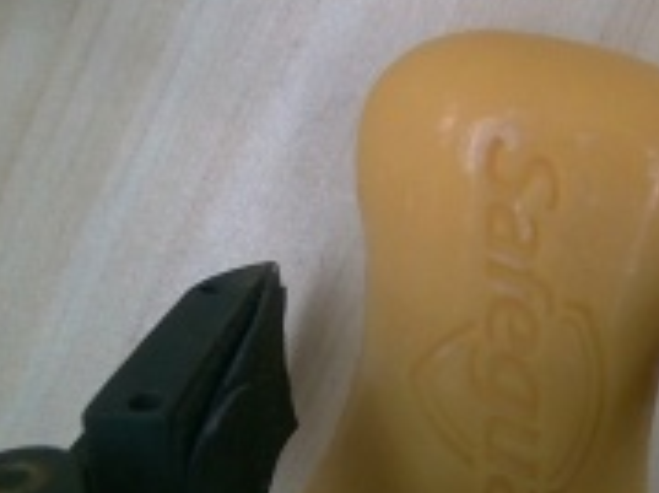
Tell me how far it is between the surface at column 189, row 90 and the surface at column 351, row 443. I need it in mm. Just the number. 68
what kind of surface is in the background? a pale, wood-grain surface
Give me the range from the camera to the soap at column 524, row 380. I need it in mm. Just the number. 87
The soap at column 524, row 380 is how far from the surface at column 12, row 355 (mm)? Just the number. 81
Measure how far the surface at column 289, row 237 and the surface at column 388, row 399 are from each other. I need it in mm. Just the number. 49
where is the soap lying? the soap is on the pale wood-look surface, to the right of the black gripper finger.
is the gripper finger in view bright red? no, it's black
